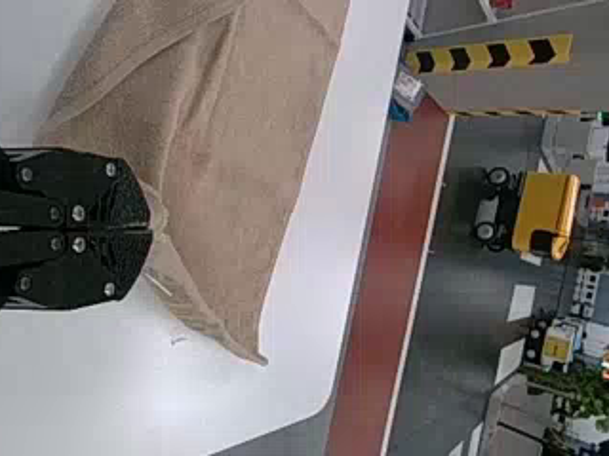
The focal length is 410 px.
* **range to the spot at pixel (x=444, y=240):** 133.2 inches
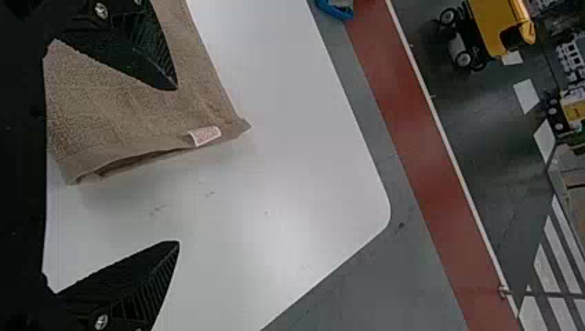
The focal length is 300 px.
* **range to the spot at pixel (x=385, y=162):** 77.2 inches
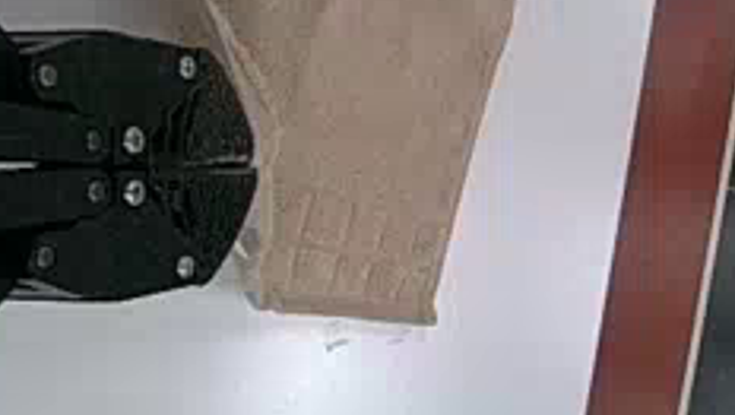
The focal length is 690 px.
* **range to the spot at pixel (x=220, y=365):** 15.2 inches
